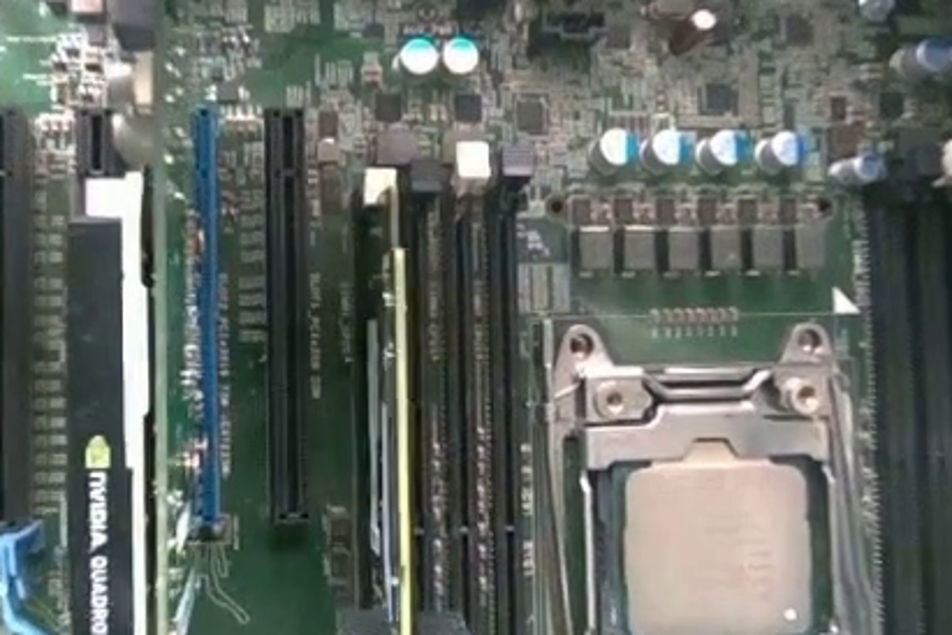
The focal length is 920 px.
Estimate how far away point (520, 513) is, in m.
0.209
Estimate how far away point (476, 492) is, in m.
0.208
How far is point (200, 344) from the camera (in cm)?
19.7
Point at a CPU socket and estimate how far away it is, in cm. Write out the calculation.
Location: (719, 589)
Edges: (567, 554), (865, 523)
Span in the image = sqrt((865 - 567)^2 + (554 - 523)^2) = 300 px
True span ≈ 7.2 cm
Depth = focal length * true span / span in the image = 920 * 7.2 / 300 = 22.1 cm
